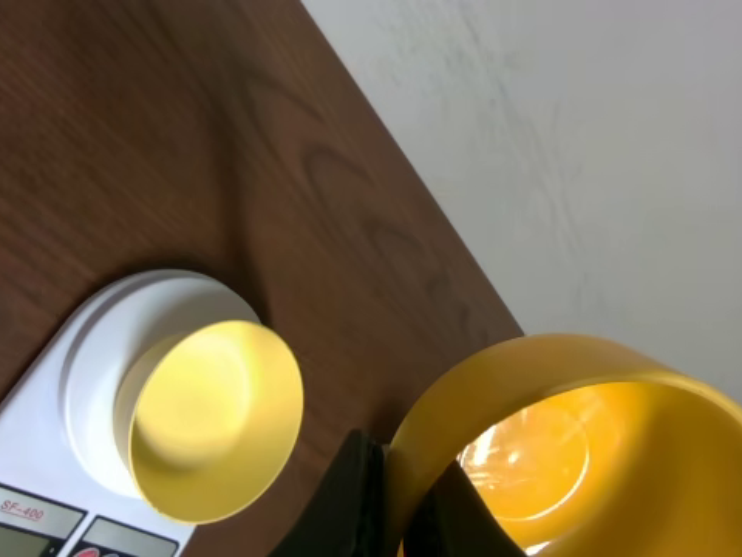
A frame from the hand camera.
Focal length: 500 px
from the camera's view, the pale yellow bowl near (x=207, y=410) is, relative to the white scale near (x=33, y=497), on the right.
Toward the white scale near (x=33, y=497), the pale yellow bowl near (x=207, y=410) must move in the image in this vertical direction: down.
